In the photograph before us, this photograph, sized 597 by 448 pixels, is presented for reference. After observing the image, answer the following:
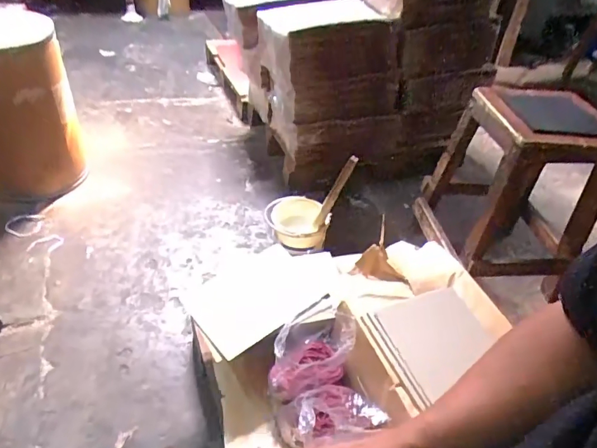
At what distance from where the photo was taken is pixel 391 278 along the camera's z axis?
101.9 centimetres

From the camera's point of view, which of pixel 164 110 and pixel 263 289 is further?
pixel 164 110

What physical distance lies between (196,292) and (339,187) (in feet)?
1.800

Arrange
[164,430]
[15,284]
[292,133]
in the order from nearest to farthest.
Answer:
1. [164,430]
2. [15,284]
3. [292,133]

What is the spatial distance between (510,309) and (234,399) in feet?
3.274

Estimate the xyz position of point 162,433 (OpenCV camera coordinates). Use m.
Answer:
(-0.320, 0.494, 1.021)

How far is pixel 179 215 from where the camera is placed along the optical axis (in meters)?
1.561

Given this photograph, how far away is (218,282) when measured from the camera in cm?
136.3

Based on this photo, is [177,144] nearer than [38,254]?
No

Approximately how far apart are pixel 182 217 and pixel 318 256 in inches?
23.58

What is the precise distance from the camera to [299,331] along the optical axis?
3.121 ft

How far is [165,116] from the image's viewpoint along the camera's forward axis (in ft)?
7.422

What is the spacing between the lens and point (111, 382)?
111.2cm

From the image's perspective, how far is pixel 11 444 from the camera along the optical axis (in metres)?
0.964

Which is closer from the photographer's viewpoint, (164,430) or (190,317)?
(164,430)

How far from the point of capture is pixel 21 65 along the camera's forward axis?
4.625ft

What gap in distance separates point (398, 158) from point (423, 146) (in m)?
0.135

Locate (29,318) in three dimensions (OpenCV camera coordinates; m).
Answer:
(-0.764, 0.269, 1.228)

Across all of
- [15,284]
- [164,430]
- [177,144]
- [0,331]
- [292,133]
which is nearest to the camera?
[164,430]

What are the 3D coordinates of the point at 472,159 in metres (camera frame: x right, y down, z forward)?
(0.846, -0.315, 2.108)

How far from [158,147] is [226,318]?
110.0 centimetres

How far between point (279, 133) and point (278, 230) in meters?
0.580

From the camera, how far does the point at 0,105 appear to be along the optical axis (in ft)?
4.938
